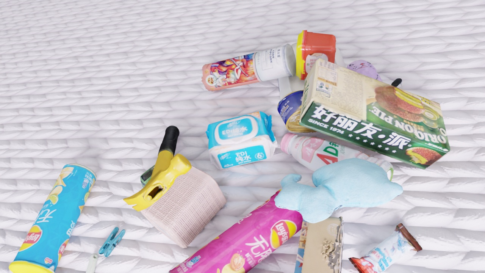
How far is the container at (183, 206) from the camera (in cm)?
60.0
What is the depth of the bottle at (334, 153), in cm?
60.7
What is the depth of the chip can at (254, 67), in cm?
80.6
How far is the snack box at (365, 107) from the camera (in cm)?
59.1
